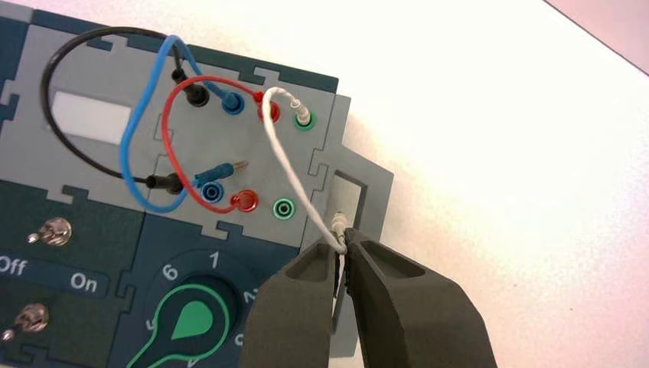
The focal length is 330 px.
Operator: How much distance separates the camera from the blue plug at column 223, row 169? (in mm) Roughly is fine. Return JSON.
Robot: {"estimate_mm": 180}
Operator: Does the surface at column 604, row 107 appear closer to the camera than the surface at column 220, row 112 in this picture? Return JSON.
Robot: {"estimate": false}
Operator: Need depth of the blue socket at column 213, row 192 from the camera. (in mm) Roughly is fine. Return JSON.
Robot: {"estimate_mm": 202}
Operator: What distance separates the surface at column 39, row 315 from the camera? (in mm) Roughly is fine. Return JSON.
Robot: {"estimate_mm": 195}
